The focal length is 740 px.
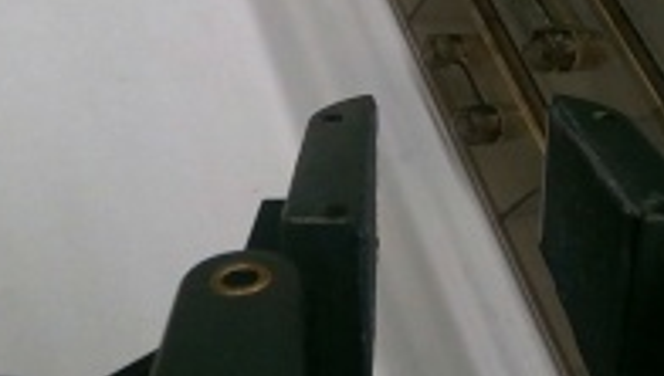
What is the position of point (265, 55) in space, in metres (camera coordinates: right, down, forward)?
(-0.019, -0.038, 0.210)

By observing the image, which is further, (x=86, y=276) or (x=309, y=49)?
(x=309, y=49)

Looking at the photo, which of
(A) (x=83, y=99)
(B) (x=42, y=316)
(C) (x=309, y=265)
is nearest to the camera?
(C) (x=309, y=265)

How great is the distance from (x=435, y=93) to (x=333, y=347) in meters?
0.156

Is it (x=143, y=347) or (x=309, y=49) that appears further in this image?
(x=309, y=49)

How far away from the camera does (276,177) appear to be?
7.60 inches

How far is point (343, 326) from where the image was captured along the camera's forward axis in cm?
7.6

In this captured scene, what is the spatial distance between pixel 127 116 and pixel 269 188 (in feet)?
0.128

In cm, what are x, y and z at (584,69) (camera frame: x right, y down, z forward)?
(6.2, -2.9, 17.4)

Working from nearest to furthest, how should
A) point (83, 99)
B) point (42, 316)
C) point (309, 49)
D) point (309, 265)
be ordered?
point (309, 265) → point (42, 316) → point (83, 99) → point (309, 49)

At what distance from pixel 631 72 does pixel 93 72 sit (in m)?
0.131

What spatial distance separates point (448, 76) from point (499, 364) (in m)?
0.079

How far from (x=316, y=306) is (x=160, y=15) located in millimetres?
148

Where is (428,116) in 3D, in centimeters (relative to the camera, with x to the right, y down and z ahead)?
(3.0, -2.2, 22.3)

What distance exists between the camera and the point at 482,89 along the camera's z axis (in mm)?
204

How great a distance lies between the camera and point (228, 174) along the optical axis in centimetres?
18.9

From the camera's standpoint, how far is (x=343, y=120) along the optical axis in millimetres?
96

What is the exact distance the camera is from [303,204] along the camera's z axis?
77 mm

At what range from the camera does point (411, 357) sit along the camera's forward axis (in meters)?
0.184

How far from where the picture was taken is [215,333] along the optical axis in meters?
0.063

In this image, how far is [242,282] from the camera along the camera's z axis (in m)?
0.072

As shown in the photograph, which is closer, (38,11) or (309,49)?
(38,11)
